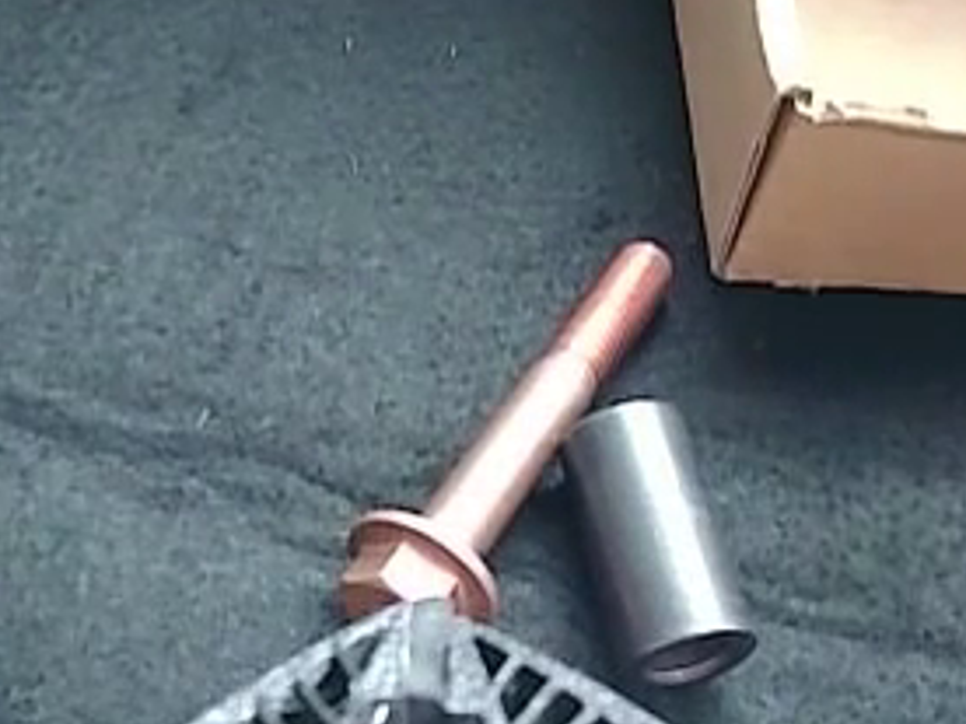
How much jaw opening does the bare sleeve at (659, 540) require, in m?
0.018 m
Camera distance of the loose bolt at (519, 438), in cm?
23.1 cm
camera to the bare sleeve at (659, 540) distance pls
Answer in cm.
21.5 cm
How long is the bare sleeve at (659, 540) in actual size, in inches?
1.7 in
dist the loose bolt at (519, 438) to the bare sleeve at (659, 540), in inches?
1.1 in
